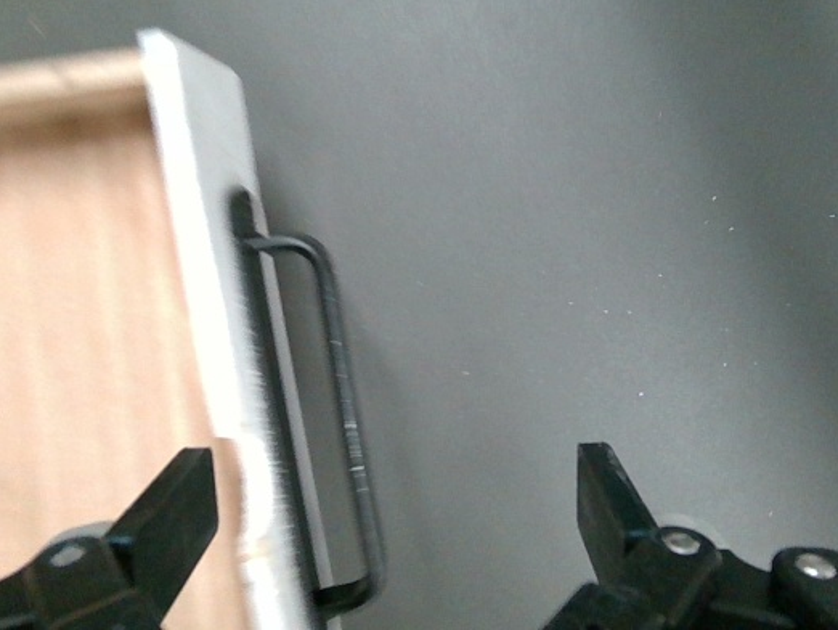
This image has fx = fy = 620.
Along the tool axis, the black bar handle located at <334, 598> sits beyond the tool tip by 8.8 centimetres.
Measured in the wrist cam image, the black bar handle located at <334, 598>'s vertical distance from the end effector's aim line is 9.2 centimetres down.
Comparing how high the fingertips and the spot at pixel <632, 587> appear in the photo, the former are higher.
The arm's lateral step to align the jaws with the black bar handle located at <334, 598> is 3.3 centimetres left.
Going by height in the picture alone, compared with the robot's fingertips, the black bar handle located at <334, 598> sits lower.
